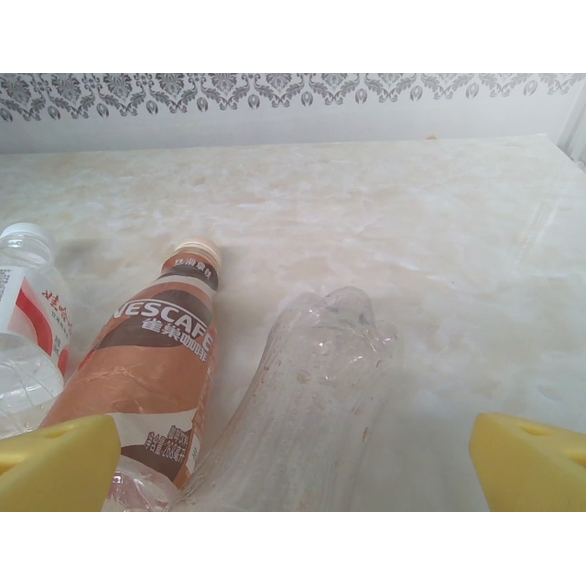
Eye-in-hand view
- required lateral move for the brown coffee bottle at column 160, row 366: Left
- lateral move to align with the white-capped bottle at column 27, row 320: 130 millimetres left
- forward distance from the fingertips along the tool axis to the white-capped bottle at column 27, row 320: 83 millimetres
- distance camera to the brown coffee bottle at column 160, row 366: 143 millimetres
